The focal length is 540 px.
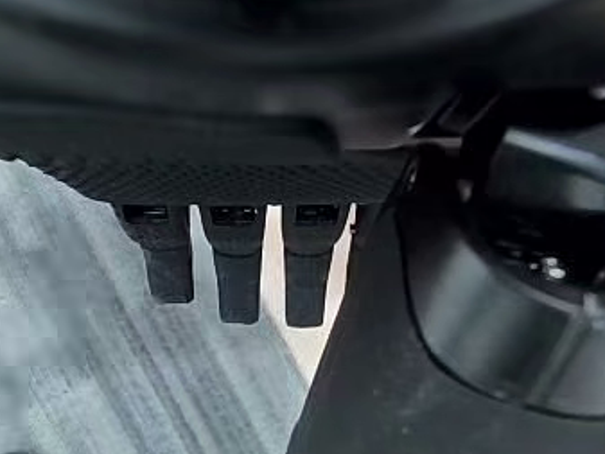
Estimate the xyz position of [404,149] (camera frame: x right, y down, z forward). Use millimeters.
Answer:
(13, -10, 73)

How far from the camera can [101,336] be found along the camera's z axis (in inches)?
22.22

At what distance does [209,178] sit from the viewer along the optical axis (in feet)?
0.32

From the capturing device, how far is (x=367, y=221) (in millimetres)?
106

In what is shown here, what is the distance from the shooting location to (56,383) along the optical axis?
0.54 meters

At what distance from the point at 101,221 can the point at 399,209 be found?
0.59 meters

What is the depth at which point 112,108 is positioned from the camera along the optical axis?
0.181ft

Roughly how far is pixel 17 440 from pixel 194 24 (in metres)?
0.58

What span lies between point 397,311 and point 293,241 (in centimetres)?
9.3

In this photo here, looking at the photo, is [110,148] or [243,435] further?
[243,435]

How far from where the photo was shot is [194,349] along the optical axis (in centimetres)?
59.4

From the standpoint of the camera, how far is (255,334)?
623 millimetres

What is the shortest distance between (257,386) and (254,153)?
1.883 feet

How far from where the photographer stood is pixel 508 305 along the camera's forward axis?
1.94 inches

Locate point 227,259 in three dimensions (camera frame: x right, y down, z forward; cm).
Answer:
(-2.2, 1.0, 15.9)

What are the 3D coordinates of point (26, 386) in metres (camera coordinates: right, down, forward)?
(-0.279, 0.161, 0.527)

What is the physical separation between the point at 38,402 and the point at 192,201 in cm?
51.4

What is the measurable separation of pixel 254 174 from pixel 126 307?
0.53m

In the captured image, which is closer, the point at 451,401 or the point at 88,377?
the point at 451,401

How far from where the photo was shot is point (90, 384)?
54.7 cm

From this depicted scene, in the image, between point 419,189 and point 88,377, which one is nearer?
point 419,189
